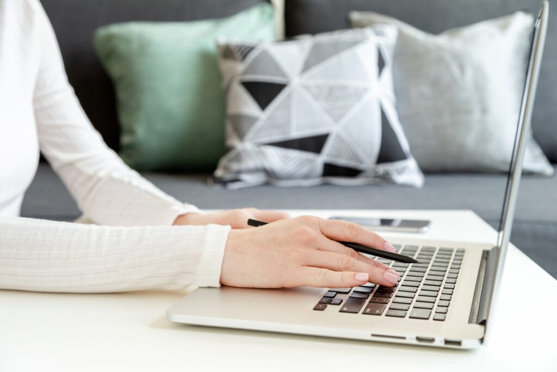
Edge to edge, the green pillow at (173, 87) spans 36.1cm.
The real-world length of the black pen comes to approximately 16.4cm.
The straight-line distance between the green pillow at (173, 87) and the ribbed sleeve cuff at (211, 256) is 121.0cm.
